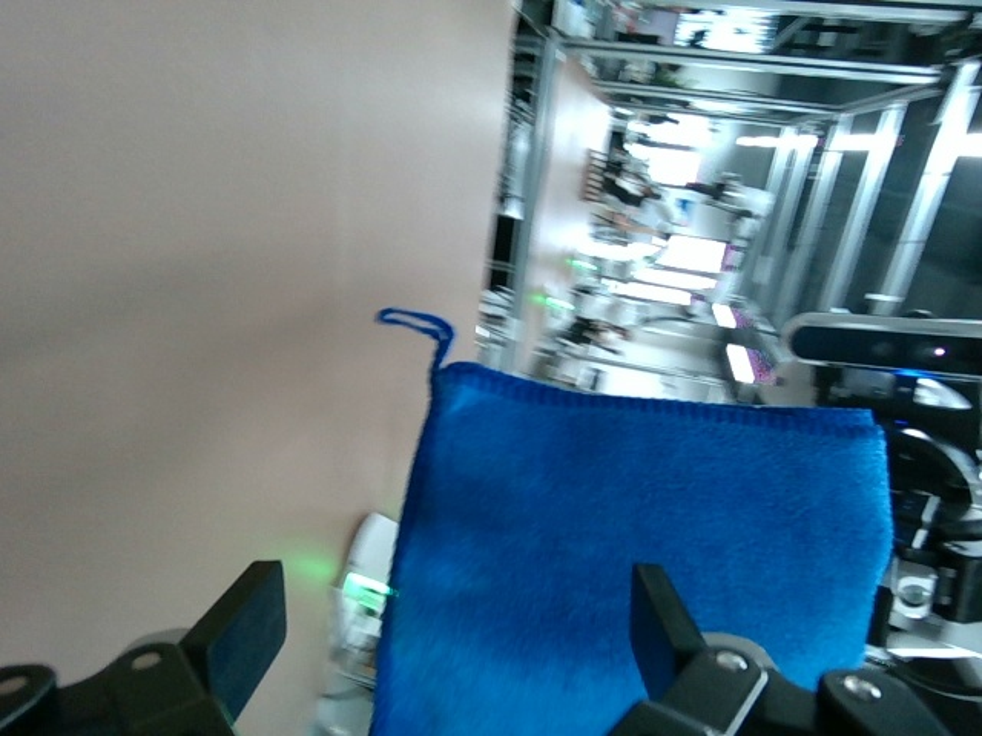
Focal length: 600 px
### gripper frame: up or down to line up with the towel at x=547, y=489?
Up.

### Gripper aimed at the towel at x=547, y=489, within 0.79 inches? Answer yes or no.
No.

